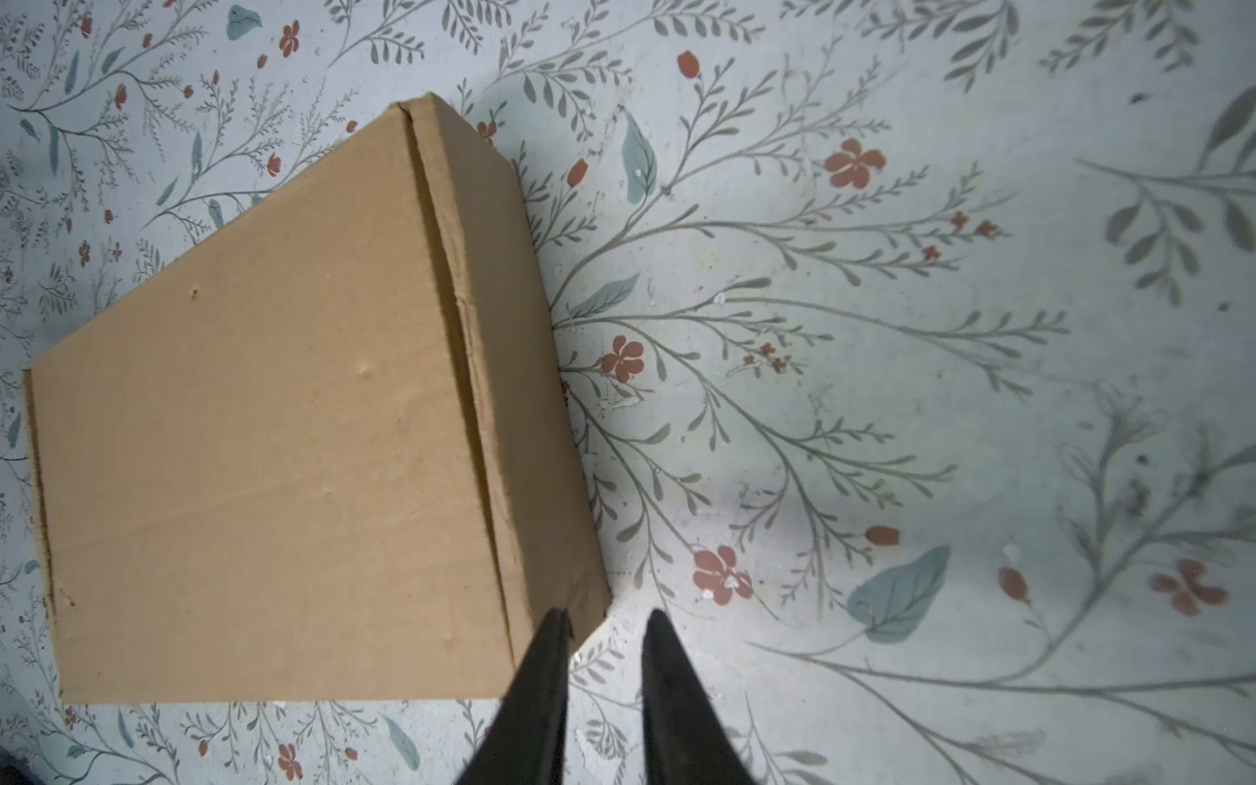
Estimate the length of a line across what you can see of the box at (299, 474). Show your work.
Real span: about 15.9 cm
Opposite edges: (243, 215), (348, 700)
Span in pixels = sqrt((348 - 243)^2 + (700 - 215)^2) = 496 px
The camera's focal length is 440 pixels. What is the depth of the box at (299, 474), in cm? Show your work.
Depth = focal length * real span / span in pixels = 440 * 15.9 / 496 = 14.1 cm
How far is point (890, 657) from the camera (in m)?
0.128
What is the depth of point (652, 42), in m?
0.156
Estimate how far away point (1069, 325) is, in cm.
11.3
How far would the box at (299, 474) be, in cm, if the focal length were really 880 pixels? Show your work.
Depth = focal length * real span / span in pixels = 880 * 15.9 / 496 = 28.2 cm
